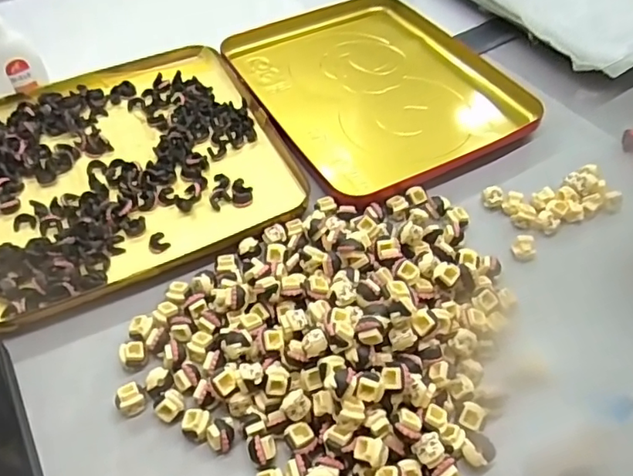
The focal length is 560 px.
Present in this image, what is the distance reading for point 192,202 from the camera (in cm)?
41.8

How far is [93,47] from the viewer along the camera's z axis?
0.602 metres

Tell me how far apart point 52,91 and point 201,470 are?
14.36 inches

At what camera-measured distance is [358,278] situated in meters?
0.355

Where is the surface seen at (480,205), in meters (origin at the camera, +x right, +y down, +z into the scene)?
(0.123, -0.025, 0.424)

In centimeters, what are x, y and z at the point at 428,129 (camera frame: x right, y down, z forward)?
(9.5, -9.2, 47.4)

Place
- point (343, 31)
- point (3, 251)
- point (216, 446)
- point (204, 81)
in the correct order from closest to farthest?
point (216, 446)
point (3, 251)
point (204, 81)
point (343, 31)

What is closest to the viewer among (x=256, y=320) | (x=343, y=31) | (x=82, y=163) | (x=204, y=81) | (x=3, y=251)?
(x=256, y=320)

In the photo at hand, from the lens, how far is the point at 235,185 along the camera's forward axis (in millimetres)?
427

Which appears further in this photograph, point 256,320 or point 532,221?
point 532,221

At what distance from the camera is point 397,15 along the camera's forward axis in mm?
577

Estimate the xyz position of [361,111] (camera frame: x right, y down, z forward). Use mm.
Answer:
(40, -112, 496)

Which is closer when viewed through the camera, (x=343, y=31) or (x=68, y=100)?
(x=68, y=100)

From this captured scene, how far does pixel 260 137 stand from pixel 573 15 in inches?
14.14

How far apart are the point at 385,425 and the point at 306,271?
11.1cm

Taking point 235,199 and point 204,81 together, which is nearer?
point 235,199

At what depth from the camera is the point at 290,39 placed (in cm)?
56.4

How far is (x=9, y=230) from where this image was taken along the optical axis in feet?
1.334

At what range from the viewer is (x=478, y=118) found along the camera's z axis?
47.0 cm

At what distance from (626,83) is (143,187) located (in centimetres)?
41.4

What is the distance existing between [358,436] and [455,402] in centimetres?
6.2

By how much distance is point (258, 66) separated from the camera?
0.535 metres

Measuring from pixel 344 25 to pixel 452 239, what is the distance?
0.299m
